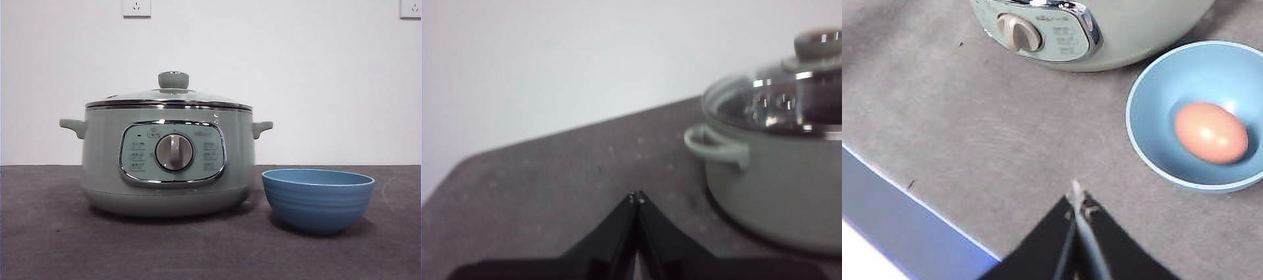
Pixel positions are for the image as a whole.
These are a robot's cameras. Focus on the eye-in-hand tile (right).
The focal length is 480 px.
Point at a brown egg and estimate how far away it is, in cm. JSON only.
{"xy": [1213, 133], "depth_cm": 35.7}
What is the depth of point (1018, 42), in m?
0.386
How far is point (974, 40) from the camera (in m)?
0.511
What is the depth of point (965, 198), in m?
0.423
